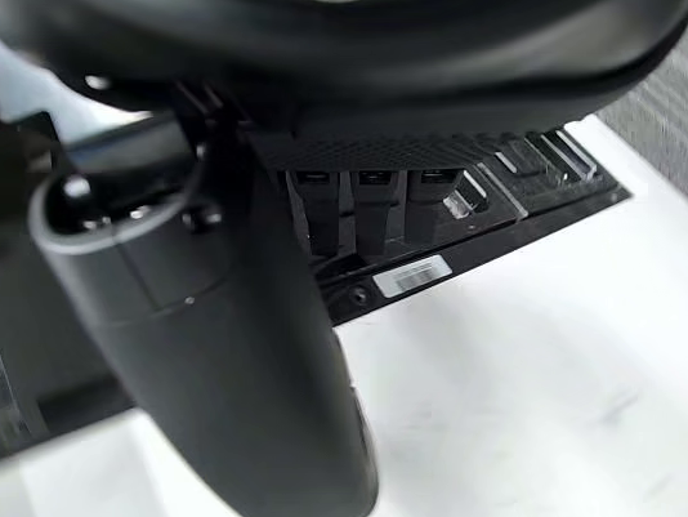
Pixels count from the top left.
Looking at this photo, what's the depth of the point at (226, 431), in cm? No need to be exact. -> Roughly 6 cm
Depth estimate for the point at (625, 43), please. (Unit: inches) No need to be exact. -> Roughly 2 in
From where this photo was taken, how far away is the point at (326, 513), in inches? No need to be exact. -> Roughly 3 in
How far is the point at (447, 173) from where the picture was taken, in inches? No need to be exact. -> Roughly 4 in
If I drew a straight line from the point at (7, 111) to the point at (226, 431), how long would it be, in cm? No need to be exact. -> Roughly 10 cm
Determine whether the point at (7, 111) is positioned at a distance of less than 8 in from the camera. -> Yes
